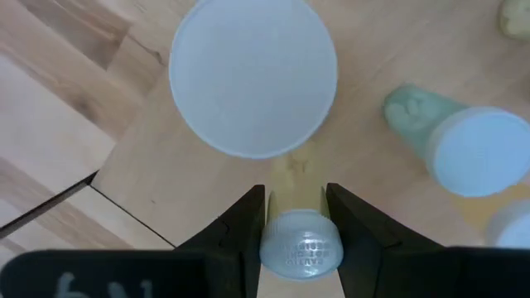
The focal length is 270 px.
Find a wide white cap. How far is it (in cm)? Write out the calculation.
Pixel: (477, 153)
Edges: (477, 108), (477, 196)
Span in pixels = 196 - 108 = 88 px
True span: about 2.6 cm
Depth = focal length * true span / span in pixels = 270 * 2.6 / 88 = 8.0 cm
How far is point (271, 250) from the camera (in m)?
0.08
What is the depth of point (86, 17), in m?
0.18
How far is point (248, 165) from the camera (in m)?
0.15
